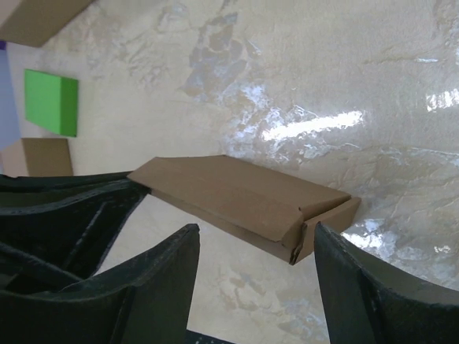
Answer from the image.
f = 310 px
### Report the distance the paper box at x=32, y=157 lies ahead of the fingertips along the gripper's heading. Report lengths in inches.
9.5 in

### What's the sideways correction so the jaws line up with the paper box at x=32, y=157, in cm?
Left 32.4 cm

